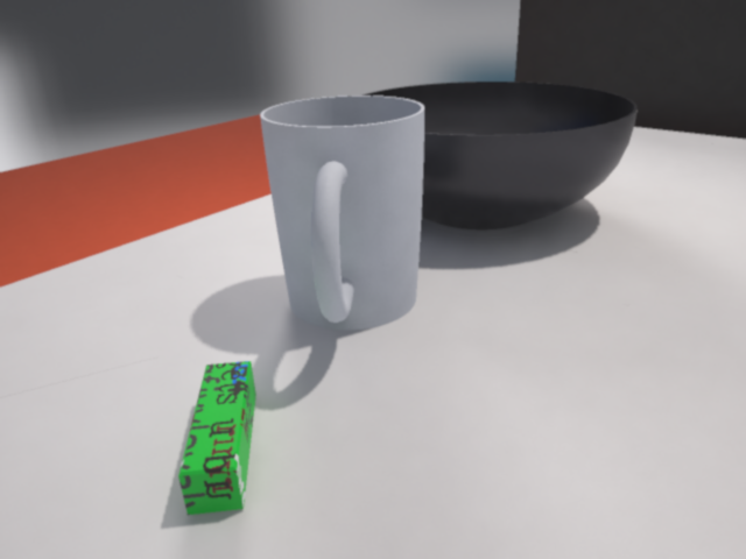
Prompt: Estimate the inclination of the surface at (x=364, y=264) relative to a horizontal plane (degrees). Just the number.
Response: 87

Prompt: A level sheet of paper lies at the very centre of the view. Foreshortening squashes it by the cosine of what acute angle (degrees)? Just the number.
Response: 64

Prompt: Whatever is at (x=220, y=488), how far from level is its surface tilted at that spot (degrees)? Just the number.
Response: 90

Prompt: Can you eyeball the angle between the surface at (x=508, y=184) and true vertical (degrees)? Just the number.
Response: 18

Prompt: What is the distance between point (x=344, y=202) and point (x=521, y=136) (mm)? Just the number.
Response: 112

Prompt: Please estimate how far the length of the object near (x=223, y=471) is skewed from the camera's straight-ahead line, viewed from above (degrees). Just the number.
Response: 5

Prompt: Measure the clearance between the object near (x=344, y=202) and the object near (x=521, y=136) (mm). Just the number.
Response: 24

